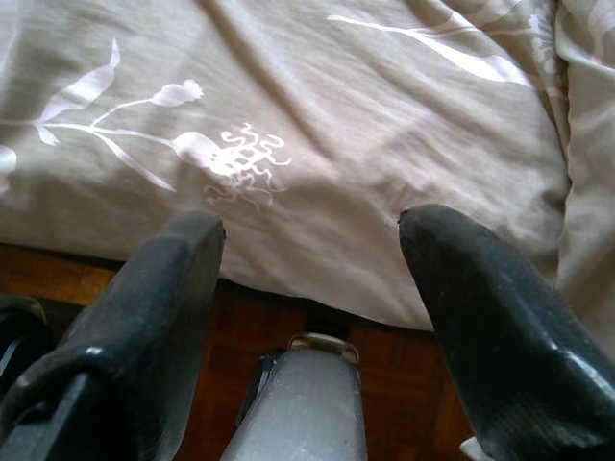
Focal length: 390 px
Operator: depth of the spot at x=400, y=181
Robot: 0.245 m
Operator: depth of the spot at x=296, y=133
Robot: 0.248 m
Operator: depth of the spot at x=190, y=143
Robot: 0.250 m
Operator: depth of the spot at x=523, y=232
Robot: 0.226 m
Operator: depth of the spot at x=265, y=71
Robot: 0.253 m
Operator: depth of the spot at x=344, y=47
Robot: 0.255 m
